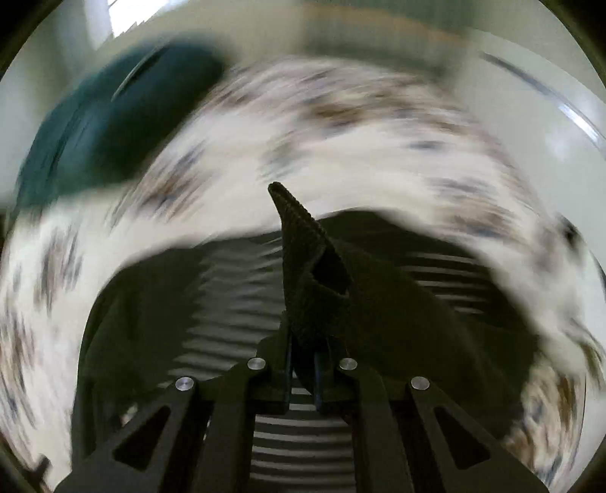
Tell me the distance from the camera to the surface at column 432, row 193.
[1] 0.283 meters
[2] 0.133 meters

2

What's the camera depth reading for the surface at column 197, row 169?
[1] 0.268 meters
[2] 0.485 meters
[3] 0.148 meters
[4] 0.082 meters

1

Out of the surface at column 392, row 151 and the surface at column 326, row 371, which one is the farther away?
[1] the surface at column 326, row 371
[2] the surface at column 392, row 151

2

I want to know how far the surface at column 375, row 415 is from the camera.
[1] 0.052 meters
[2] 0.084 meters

1

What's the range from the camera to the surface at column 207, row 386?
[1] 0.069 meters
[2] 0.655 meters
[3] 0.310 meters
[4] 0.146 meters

1

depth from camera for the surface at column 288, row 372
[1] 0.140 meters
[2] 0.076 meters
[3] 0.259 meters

2

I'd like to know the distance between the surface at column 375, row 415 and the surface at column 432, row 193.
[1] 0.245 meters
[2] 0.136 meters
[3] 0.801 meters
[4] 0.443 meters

2

